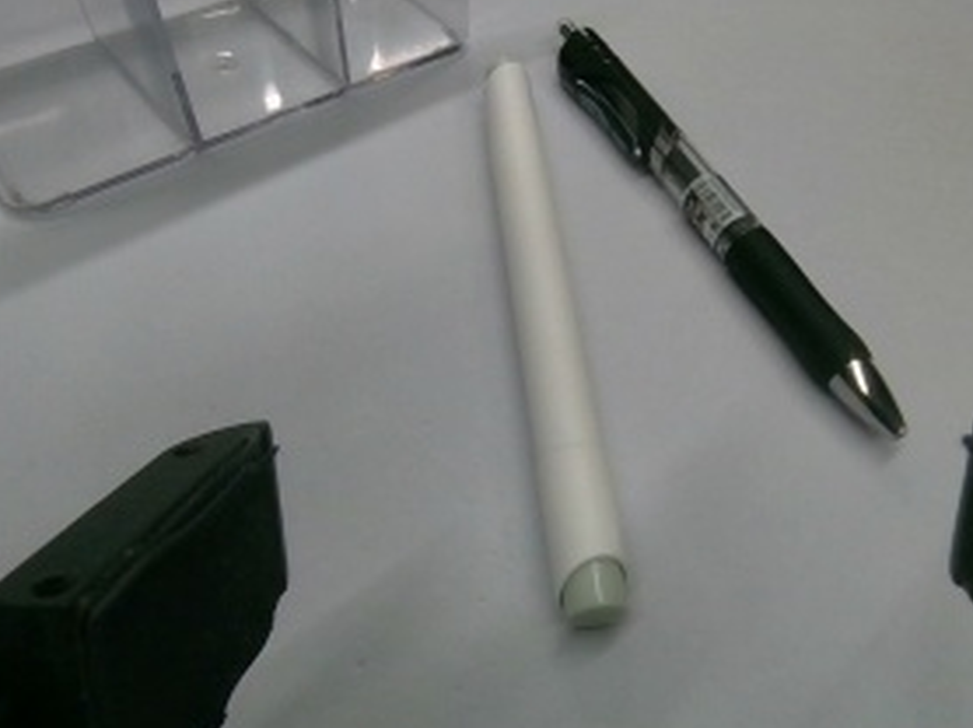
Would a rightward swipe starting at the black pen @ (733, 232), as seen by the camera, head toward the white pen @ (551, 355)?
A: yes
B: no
B: no
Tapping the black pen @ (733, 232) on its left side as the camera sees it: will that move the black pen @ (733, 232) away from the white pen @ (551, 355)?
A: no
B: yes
B: yes
